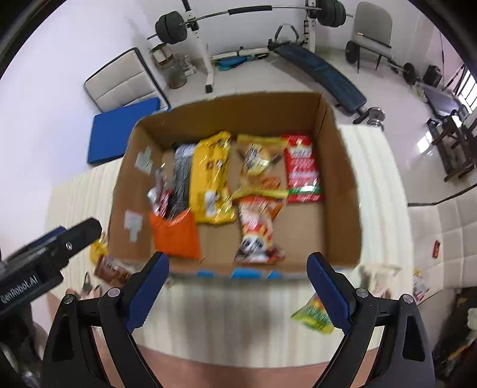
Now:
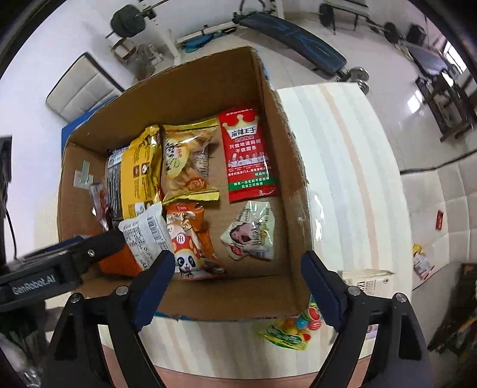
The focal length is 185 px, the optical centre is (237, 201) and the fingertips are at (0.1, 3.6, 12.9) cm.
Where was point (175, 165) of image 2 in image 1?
[258, 166]
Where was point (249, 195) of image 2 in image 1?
[302, 199]
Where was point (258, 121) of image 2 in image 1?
[312, 147]
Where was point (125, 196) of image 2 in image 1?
[195, 184]
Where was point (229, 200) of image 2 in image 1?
[287, 200]
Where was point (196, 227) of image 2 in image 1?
[273, 216]
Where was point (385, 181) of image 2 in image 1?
[395, 206]
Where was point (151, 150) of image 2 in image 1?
[226, 151]
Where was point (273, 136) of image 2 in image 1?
[325, 159]
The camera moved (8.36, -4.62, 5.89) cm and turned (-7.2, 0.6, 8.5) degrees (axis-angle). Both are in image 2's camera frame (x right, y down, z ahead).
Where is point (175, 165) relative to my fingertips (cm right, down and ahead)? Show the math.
In image 1: (258, 166)
Lens distortion: small
Without the rotation = (258, 166) rotated by (7.2, -0.6, -8.5) degrees = (249, 139)
Parallax in x = 249 - 175 = 74 px
Pixels from centre = 249 - 237 = 12 px
Depth = (focal length · move right - pixels from centre · move ahead) / parallax = (185 · 8.36 - 12 · 5.89) / 74 = (1546.6 - 70.68) / 74 = 1475.92 / 74 = 19.9 cm
Right of the camera ≈ -7.1 cm
Down from the camera ≈ -4.2 cm
From the fingertips = (right, down, depth) - fingertips = (-7.1, -4.2, 19.9) - (0.1, 3.6, 12.9) = (-7.2, -7.8, 7.0) cm
Would closing now pinch that exact spot? no
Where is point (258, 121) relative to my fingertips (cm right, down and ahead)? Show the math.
In image 1: (312, 147)
Lens distortion: too large to triangulate
Depth by eye ≈ 22.6 cm
Right of the camera ≈ 2.7 cm
Down from the camera ≈ -10.6 cm
From the fingertips = (right, down, depth) - fingertips = (2.7, -10.6, 22.6) - (0.1, 3.6, 12.9) = (2.6, -14.2, 9.7) cm
Would closing now pinch that exact spot? no
